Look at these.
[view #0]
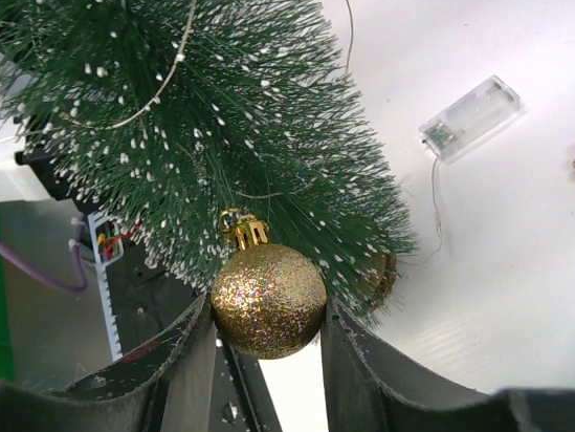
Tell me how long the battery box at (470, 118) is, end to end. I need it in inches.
The real-world length of the battery box at (470, 118) comes to approximately 3.2 in.
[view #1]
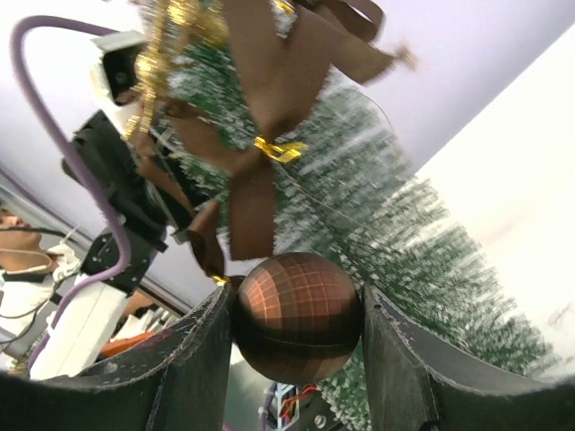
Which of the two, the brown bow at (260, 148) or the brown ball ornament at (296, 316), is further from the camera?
In this photo, of the brown bow at (260, 148) and the brown ball ornament at (296, 316), the more distant one is the brown bow.
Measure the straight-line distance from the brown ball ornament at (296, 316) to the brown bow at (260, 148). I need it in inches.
The 3D distance between the brown ball ornament at (296, 316) and the brown bow at (260, 148) comes to 2.7 in.
